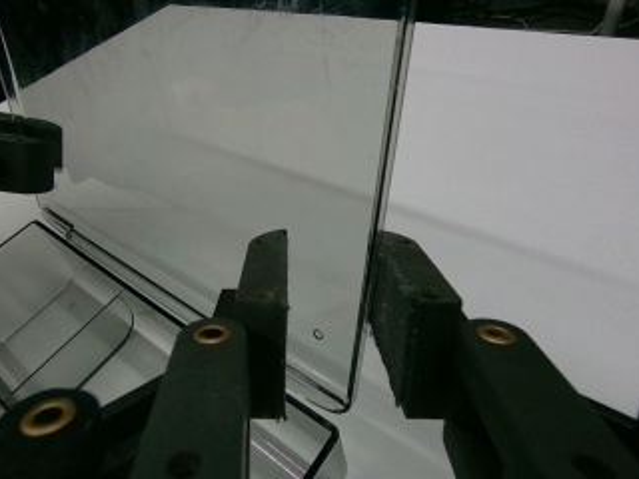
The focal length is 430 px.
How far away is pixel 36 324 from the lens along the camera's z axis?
21.5 cm

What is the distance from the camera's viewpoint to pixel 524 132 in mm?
265

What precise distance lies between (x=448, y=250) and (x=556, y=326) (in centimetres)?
5.6

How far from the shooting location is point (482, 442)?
0.224ft

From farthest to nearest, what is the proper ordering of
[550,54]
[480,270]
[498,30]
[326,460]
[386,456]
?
[498,30], [550,54], [480,270], [386,456], [326,460]

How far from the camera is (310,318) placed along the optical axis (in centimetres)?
11.0

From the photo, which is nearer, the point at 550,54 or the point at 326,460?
the point at 326,460

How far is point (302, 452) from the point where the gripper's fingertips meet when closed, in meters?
0.082

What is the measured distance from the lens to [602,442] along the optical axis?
0.168 ft

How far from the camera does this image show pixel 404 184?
9.81 inches

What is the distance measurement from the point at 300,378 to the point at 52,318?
166mm

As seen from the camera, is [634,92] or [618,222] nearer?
[618,222]

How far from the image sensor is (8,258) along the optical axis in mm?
197

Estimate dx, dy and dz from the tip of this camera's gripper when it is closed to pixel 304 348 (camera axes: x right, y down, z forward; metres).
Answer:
(-0.005, 0.021, 0.006)

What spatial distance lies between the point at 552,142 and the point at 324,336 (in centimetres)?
21.2

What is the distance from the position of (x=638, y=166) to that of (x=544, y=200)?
0.177 feet

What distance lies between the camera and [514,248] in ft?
0.683

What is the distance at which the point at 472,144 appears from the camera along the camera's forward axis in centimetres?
26.5

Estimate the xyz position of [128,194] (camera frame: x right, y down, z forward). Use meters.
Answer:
(-0.076, -0.018, 0.167)

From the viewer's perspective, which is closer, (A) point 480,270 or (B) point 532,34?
(A) point 480,270

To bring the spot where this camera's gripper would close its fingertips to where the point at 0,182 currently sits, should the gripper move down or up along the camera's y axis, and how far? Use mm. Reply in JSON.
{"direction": "up", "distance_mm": 32}

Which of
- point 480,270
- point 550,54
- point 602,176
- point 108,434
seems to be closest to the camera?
point 108,434

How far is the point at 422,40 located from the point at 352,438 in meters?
0.322

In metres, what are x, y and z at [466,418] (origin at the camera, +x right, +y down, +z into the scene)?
(0.024, 0.030, 0.074)

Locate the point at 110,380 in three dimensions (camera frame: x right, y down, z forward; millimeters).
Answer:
(-93, 63, 187)

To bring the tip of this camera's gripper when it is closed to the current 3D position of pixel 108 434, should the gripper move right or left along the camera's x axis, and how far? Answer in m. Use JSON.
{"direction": "left", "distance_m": 0.031}

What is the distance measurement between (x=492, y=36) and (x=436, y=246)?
226 mm
